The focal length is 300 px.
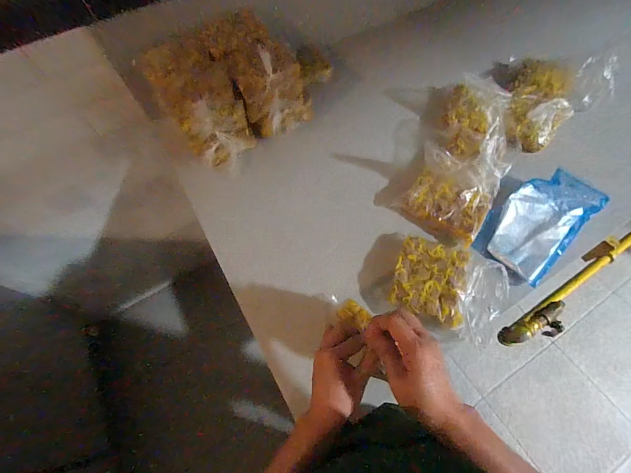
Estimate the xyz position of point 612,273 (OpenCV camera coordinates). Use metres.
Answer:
(1.265, 0.157, 1.256)

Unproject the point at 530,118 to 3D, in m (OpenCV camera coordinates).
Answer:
(0.485, -0.267, 0.667)

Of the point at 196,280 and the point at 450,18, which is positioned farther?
the point at 196,280

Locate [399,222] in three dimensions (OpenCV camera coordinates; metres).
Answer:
(0.170, -0.028, 0.598)

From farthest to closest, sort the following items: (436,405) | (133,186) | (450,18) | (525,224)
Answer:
(133,186) → (450,18) → (525,224) → (436,405)

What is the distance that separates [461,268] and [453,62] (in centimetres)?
67.7

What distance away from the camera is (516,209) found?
592 mm

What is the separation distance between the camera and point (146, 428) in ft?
2.67

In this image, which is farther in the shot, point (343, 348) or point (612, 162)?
point (612, 162)

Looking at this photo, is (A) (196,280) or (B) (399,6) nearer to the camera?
(B) (399,6)

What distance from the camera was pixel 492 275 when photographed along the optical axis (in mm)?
481

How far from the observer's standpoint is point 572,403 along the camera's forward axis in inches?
43.86

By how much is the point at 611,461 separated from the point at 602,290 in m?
0.62

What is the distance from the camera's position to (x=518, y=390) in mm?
1153

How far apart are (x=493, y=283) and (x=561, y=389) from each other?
1.05 metres

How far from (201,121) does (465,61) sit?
0.77 m

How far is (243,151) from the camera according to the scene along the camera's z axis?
697 mm

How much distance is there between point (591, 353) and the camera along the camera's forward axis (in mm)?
1168

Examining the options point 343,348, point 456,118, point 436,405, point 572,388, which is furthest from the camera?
point 572,388

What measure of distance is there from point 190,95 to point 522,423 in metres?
1.52

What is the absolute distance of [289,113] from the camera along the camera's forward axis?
68.6 centimetres

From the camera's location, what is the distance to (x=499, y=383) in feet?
3.84

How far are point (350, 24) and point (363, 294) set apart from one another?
77.7 centimetres
